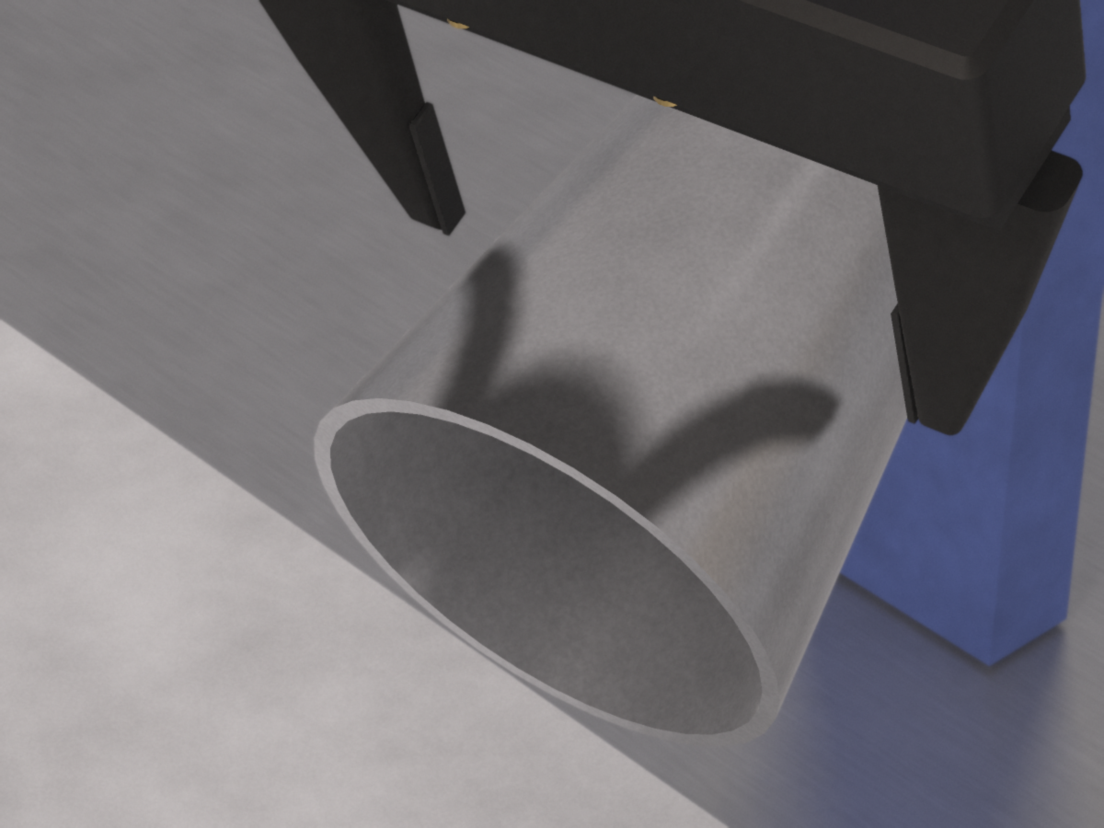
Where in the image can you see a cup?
(661,395)

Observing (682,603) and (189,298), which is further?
(189,298)

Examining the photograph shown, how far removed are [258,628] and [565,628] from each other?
1.303 feet

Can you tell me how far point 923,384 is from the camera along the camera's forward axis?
1.871 feet

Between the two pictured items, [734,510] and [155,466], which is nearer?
[734,510]

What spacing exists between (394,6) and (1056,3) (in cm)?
12.3

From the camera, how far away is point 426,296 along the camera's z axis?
2538 mm

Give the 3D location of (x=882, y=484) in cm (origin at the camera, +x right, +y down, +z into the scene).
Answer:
(19.1, 4.1, 222.6)

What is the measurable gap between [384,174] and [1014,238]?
0.127m

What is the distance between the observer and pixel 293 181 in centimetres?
265.5

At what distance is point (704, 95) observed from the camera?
517 mm

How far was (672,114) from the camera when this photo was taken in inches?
23.64

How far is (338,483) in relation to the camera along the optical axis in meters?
0.609

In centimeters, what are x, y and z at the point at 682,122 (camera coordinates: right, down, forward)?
(2.0, -4.5, 59.8)

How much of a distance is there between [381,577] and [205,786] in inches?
51.96

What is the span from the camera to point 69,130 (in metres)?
2.709

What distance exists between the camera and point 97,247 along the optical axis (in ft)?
8.471

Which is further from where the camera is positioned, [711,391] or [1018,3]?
[711,391]
